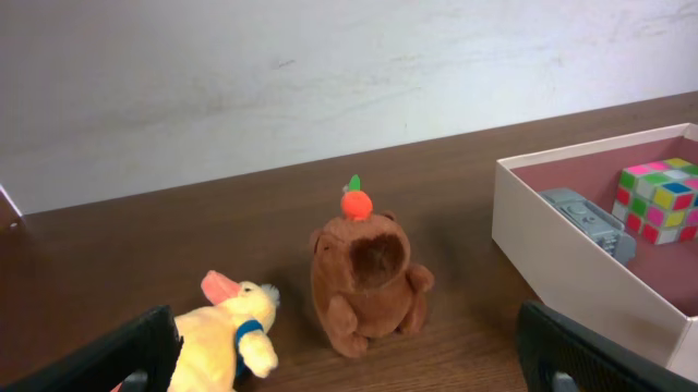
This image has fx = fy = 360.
Prompt: Would you need to subtract from the multicoloured cube near (656,206)'s x-coordinate to reach the centre's x?
Response: Yes.

Prompt: Seen from the wrist camera, should the robot steer its gripper left or right to approach the multicoloured cube near (656,206)?
Response: Right.

